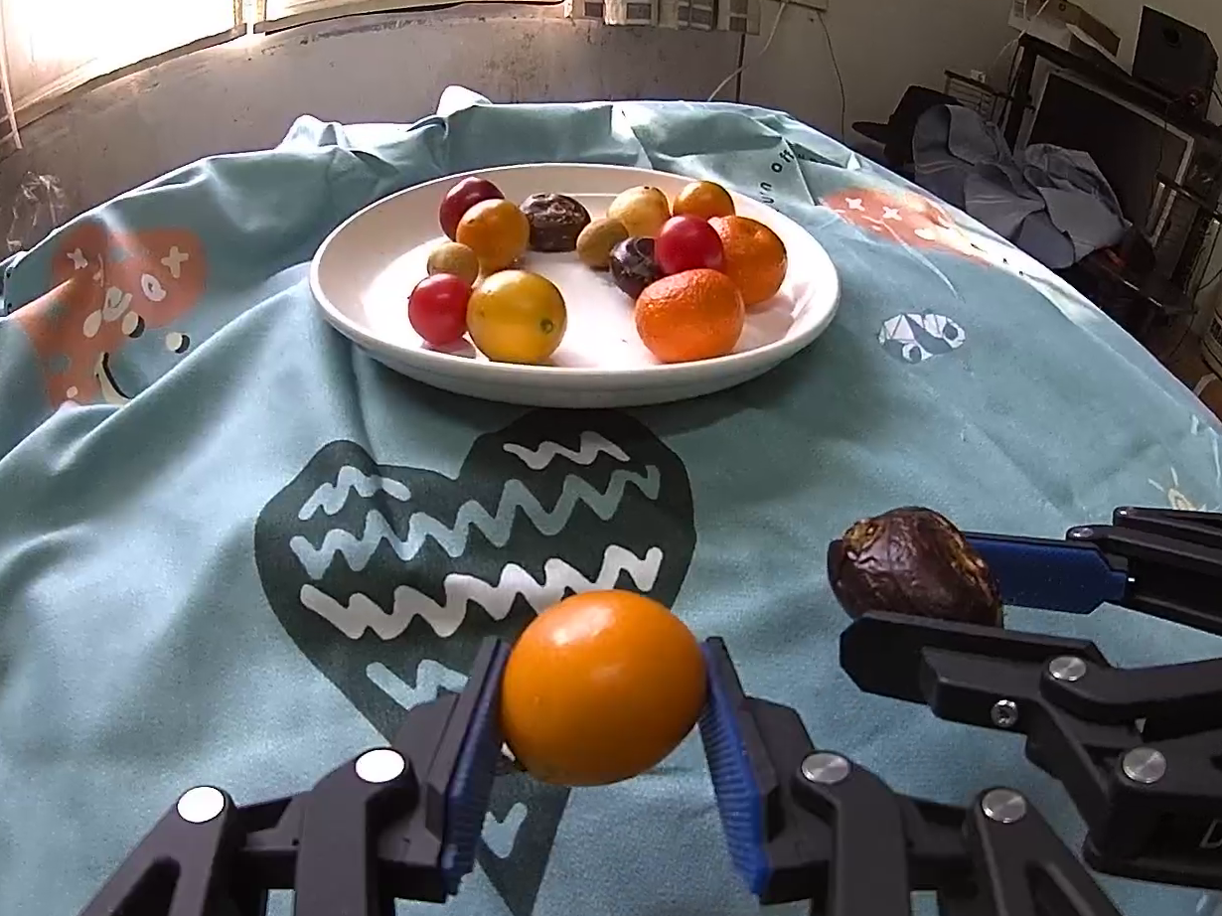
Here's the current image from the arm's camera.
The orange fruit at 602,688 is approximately 4 cm in width.
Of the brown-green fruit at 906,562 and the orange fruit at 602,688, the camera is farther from the brown-green fruit.
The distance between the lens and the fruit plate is 29 cm.
